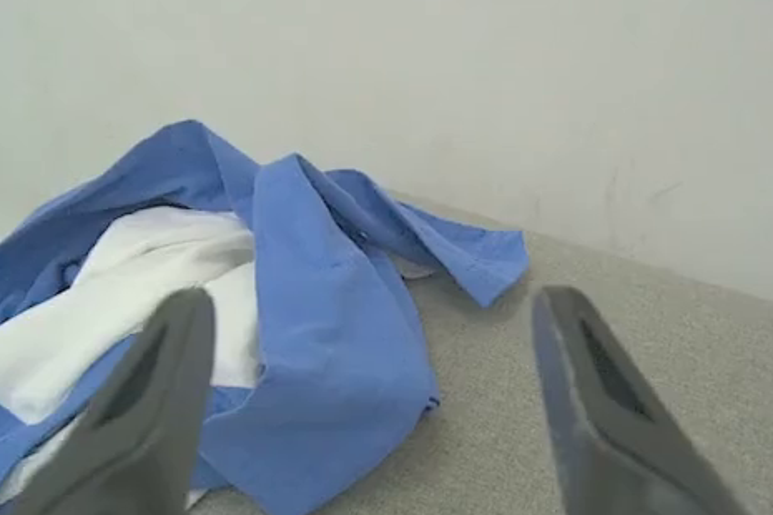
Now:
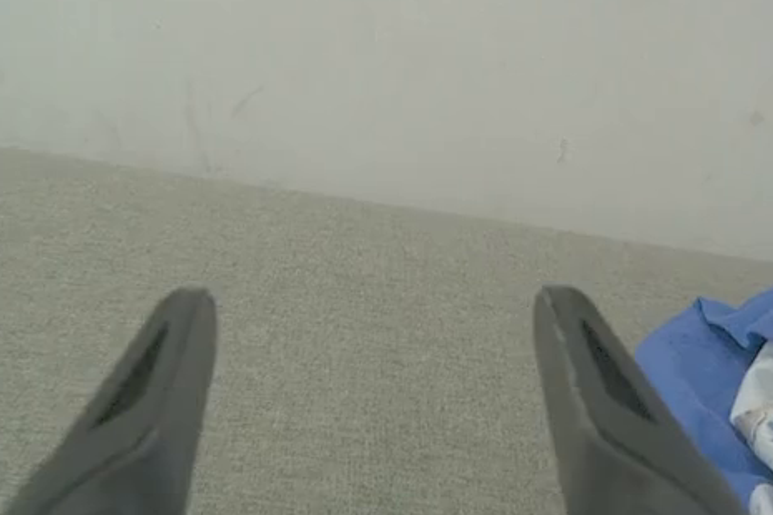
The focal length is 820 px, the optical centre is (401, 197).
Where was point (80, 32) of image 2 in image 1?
[527, 116]
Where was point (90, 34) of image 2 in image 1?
[536, 118]
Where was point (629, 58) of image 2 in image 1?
out of view
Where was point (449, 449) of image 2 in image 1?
out of view
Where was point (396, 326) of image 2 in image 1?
out of view
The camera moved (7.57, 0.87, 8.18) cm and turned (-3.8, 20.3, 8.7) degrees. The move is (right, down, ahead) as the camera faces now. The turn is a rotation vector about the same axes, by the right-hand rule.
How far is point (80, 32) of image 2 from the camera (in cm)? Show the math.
Match in image 1: (527, 116)
Lens distortion: small
Corrected for the turn = (527, 116) rotated by (3.8, -20.3, -8.7) degrees = (216, 63)
Parallax in x = 216 - 80 = 136 px
Pixels from centre = 216 - 401 = -185 px
Depth = (focal length * move right - pixels from centre * move ahead) / parallax = (820 * 7.57 - (-185) * 8.18) / 136 = (6207.4 - (-1513.3)) / 136 = 7720.7 / 136 = 56.8 cm
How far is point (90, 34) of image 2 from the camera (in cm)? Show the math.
Match in image 1: (536, 118)
Lens distortion: small
Corrected for the turn = (536, 118) rotated by (3.8, -20.3, -8.7) degrees = (225, 64)
Parallax in x = 225 - 90 = 135 px
Pixels from centre = 225 - 401 = -176 px
Depth = (focal length * move right - pixels from centre * move ahead) / parallax = (820 * 7.57 - (-176) * 8.18) / 135 = (6207.4 - (-1439.68)) / 135 = 7647.08 / 135 = 56.6 cm
